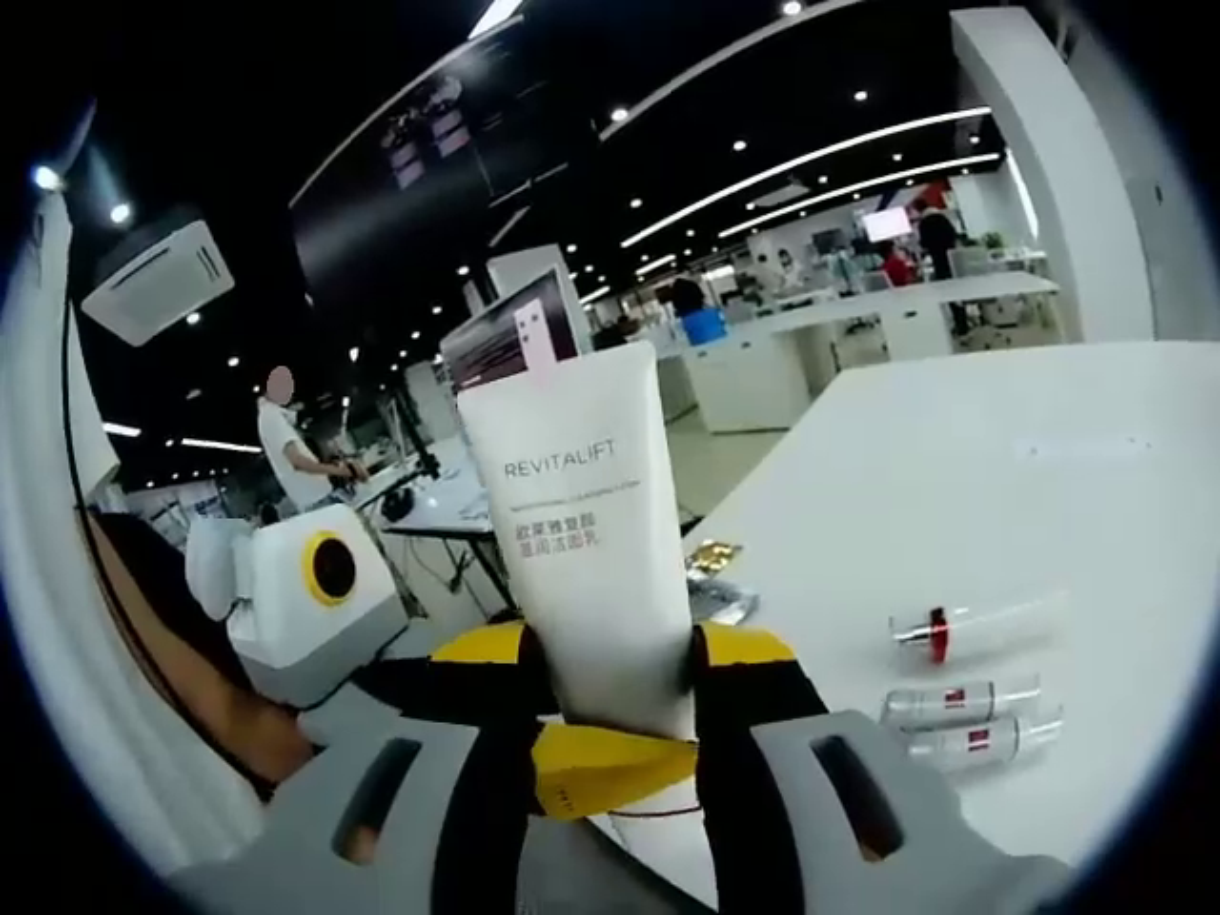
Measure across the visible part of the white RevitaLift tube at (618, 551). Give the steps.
Physical span ≈ 4.6 cm
Edge pixels: (511, 579), (679, 536)
Span in the image = √((679 - 511)² + (579 - 536)²) = 173 px
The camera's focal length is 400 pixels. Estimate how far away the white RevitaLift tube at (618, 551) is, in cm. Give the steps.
Depth = focal length · physical span / span in the image = 400 · 4.6 / 173 = 10.6 cm
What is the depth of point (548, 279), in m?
0.552
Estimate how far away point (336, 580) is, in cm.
11.8
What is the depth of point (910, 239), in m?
3.209
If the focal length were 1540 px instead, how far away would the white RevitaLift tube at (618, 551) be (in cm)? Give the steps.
Depth = focal length · physical span / span in the image = 1540 · 4.6 / 173 = 40.9 cm
